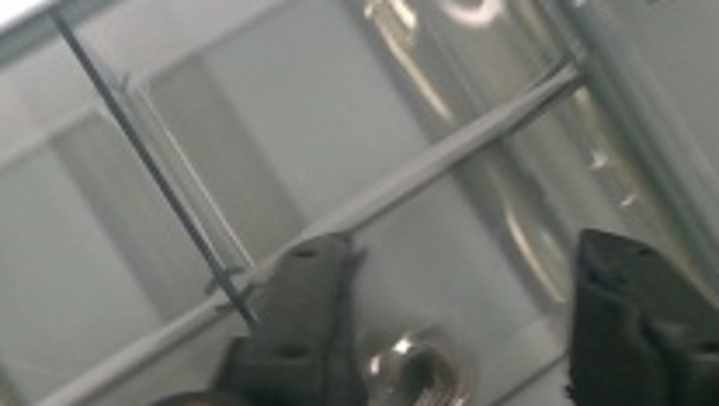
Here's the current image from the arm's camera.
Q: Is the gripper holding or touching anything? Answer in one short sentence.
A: The gripper's fingers are open and don't appear to be holding anything.
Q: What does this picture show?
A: It is a blurry close-up of two dark gripper fingers above a clear container with dividers, with a shiny, rounded metallic object near the bottom edge and some brass-coloured shapes near the top.
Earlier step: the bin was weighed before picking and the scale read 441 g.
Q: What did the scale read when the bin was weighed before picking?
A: 441 g
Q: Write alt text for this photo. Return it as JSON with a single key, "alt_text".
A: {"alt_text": "Blurry close-up of dark gripper fingers over a clear divided container, with a shiny round metal object between them"}
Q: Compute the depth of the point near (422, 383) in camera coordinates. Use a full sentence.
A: Relative to the camera, the point near (422, 383) sits at a depth of 15.2 cm.
